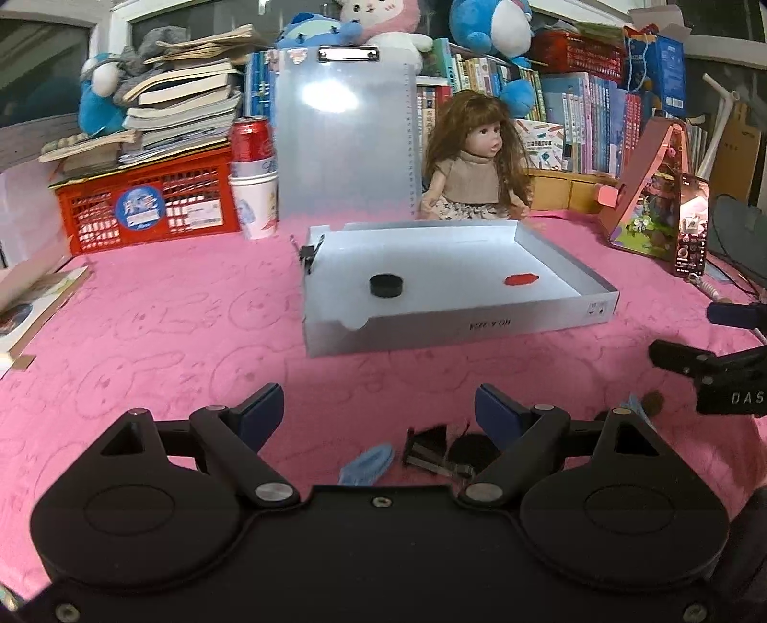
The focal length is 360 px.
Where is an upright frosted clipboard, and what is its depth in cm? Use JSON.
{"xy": [343, 139], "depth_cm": 51.4}
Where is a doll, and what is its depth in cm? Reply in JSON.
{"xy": [475, 163], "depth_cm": 52.7}
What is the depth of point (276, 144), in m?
0.501
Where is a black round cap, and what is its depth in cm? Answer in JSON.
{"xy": [385, 284], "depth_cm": 35.4}
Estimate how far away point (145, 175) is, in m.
0.475
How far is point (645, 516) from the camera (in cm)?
4.2
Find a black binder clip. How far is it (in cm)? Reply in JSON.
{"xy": [432, 451], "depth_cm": 18.0}
